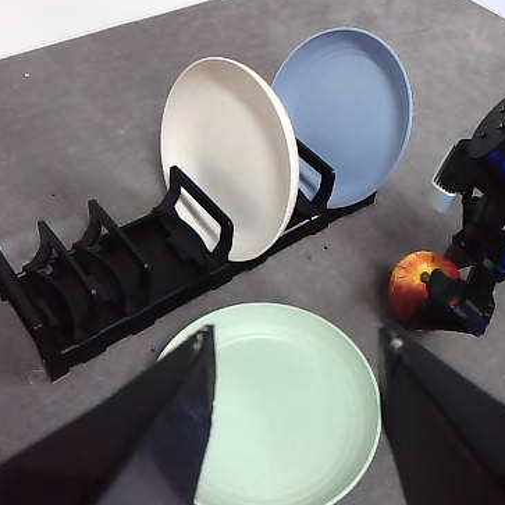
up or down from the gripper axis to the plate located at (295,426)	down
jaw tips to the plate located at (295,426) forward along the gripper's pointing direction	0.330 m
